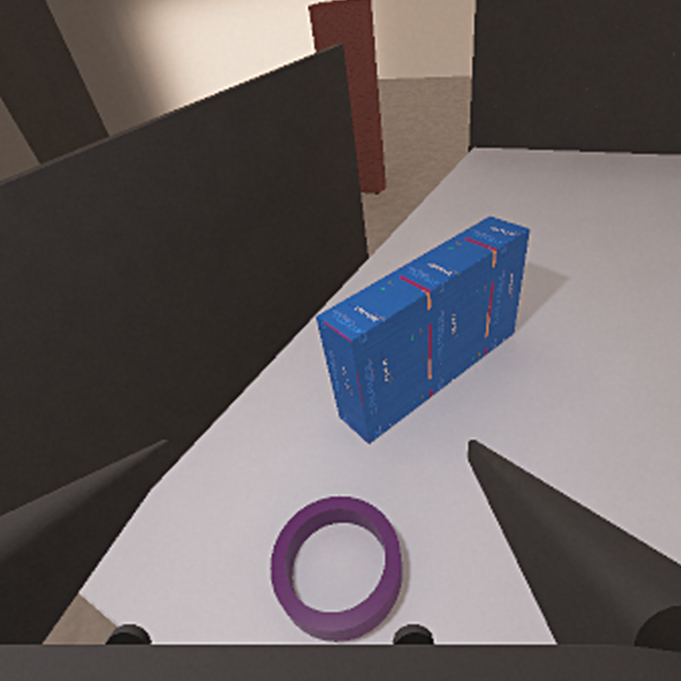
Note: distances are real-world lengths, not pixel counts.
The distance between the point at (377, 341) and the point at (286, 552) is 18 cm.
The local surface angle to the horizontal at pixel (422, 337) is 90 deg.
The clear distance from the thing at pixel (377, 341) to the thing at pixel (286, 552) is 7 cm.
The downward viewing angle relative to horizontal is 40 deg.
